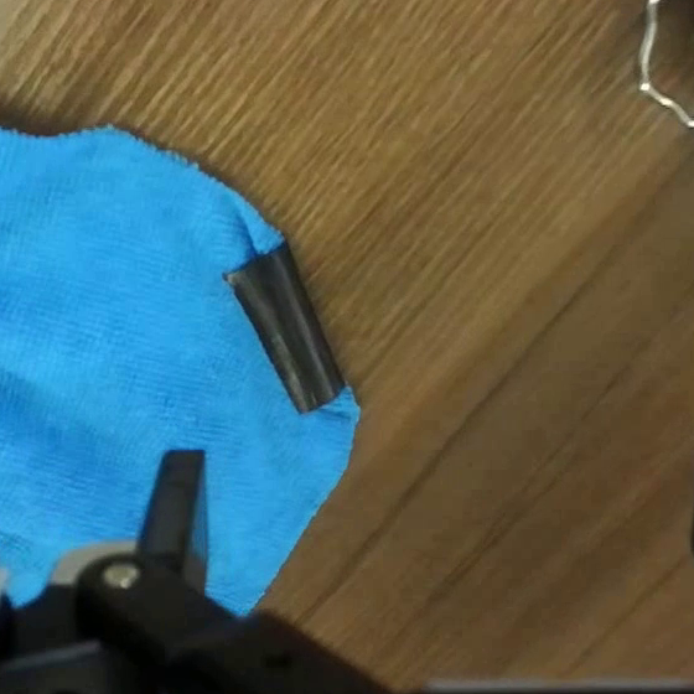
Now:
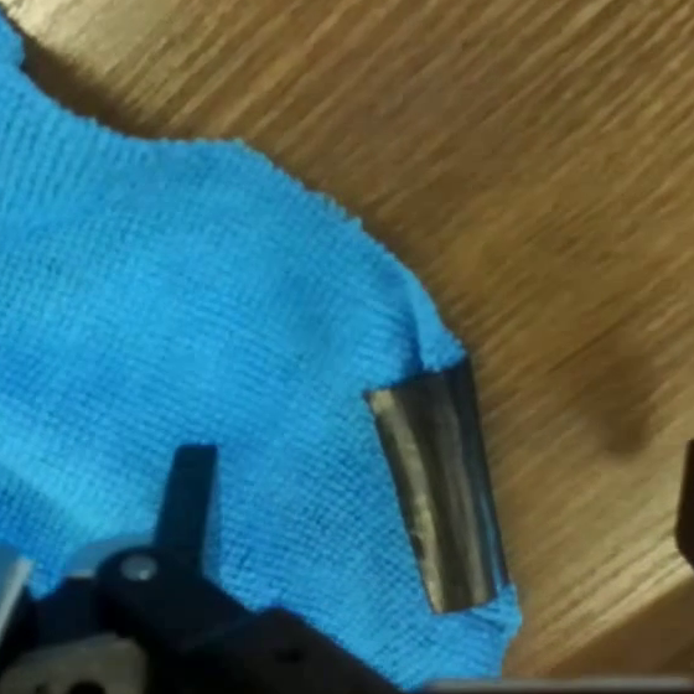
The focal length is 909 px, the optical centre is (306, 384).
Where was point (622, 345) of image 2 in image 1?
[386, 216]
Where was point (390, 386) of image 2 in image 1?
[239, 268]
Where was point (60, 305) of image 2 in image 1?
[14, 252]
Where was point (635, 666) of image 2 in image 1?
[443, 430]
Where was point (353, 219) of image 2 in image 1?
[193, 164]
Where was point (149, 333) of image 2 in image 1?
[77, 261]
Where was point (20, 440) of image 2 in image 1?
[5, 346]
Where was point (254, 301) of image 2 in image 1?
[141, 228]
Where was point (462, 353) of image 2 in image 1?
[282, 239]
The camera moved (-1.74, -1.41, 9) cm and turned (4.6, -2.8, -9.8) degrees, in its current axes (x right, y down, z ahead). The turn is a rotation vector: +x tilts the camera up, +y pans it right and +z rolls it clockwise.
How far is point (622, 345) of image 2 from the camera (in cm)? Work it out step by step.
In image 1: (386, 216)
Lens distortion: small
Without the rotation = (386, 216) rotated by (-4.6, 2.8, 9.8) degrees = (451, 309)
Parallax in x = 451 − 622 = -171 px
Pixels from centre = 451 − 306 = 145 px
Depth = (focal length × move right − pixels from centre × move ahead) ÷ parallax = (909 × (-1.74) − 145 × 9) ÷ (-171) = (-1581.66 − 1305) ÷ (-171) = -2886.66 ÷ (-171) = 16.9 cm
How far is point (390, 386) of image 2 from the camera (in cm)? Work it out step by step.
In image 1: (239, 268)
Lens distortion: small
Without the rotation = (239, 268) rotated by (-4.6, 2.8, 9.8) degrees = (298, 336)
Parallax in x = 298 − 390 = -92 px
Pixels from centre = 298 − 306 = -8 px
Depth = (focal length × move right − pixels from centre × move ahead) ÷ parallax = (909 × (-1.74) − (-8) × 9) ÷ (-92) = (-1581.66 − (-72)) ÷ (-92) = -1509.66 ÷ (-92) = 16.4 cm
